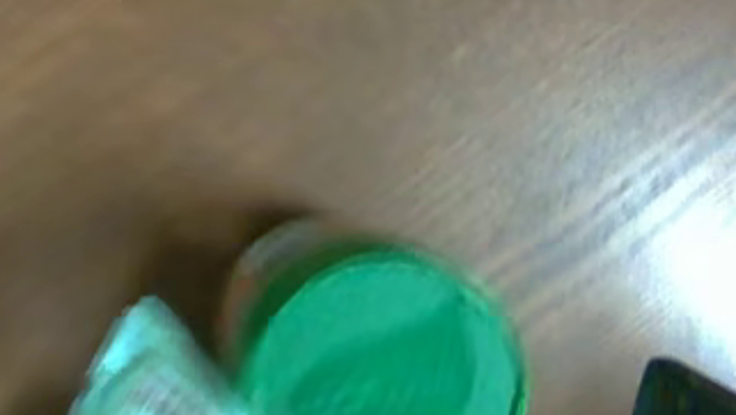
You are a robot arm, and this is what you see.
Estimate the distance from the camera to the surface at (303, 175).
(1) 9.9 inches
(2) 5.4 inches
(1) 9.9 inches

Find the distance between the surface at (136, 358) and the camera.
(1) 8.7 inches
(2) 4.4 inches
(1) 8.7 inches

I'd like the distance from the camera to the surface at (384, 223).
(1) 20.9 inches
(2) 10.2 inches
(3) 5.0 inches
(2) 10.2 inches

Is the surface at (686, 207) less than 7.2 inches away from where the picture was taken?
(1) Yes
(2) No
(2) No

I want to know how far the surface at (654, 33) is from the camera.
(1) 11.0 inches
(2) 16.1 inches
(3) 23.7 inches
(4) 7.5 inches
(1) 11.0 inches

